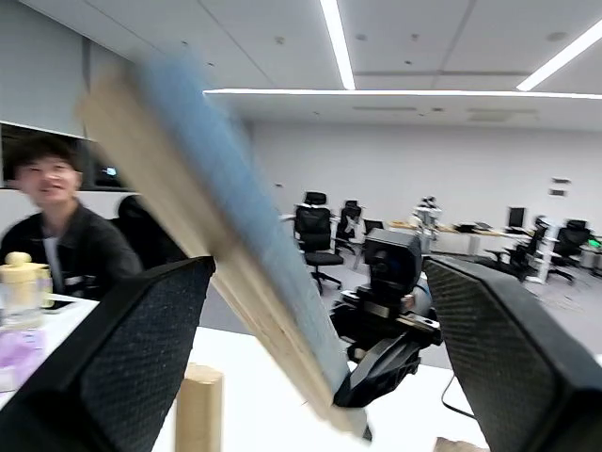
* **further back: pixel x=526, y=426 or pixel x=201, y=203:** pixel x=201, y=203
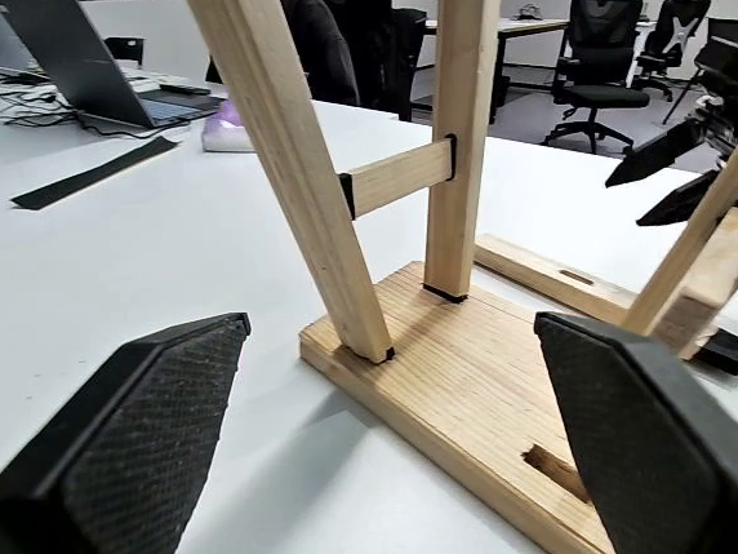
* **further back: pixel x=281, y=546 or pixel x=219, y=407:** pixel x=281, y=546
